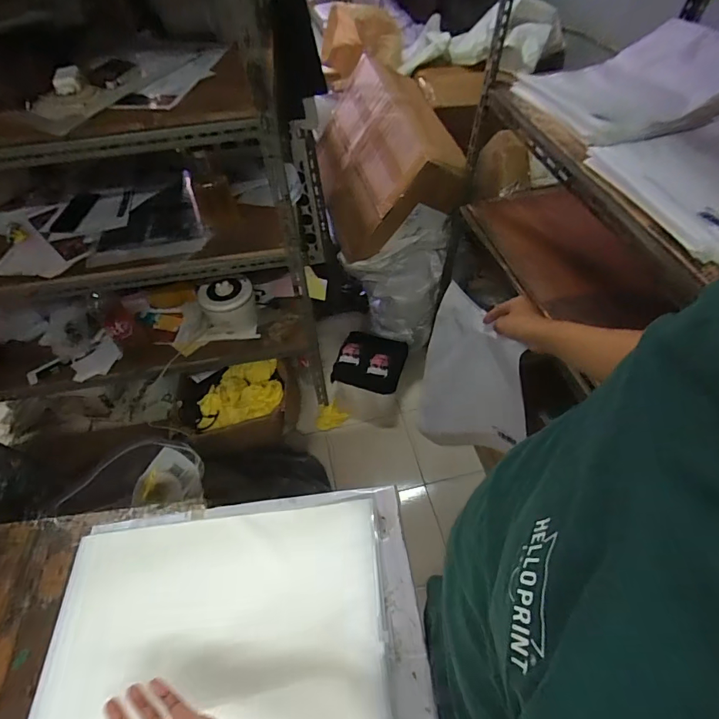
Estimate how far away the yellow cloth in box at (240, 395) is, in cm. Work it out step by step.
Edges: (197, 404), (283, 384)
True size: about 32.0 cm
Apparent size = sqrt((283 - 197)^2 + (404 - 384)^2) = 88 px
Focal length: about 440 px
Depth = focal length * true size / apparent size = 440 * 32.0 / 88 = 160.0 cm
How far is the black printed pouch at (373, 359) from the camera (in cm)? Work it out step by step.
Edges: (338, 353), (403, 369)
True size: about 25.2 cm
Apparent size = sqrt((403 - 338)^2 + (369 - 353)^2) = 67 px
Depth = focal length * true size / apparent size = 440 * 25.2 / 67 = 165.5 cm
